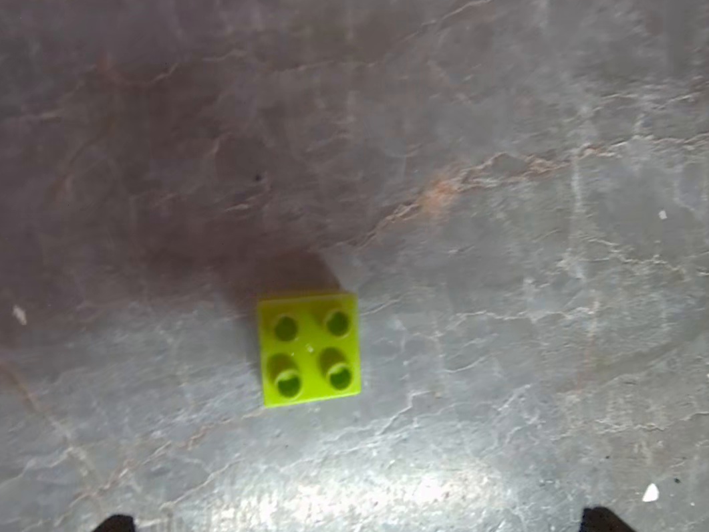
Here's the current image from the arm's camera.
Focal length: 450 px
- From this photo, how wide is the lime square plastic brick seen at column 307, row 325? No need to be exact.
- 0.03 meters.
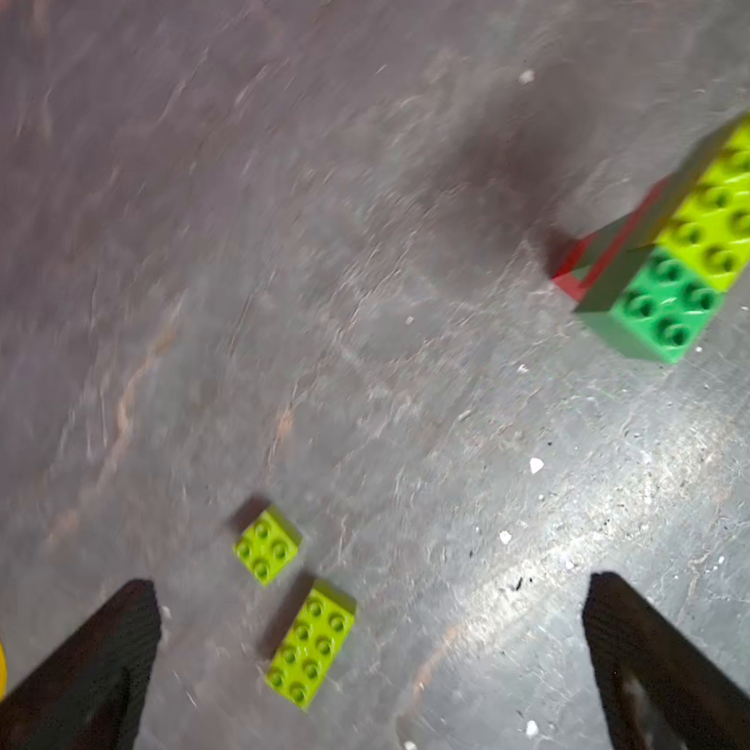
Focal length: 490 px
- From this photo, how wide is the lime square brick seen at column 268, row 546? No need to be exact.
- 0.04 meters.
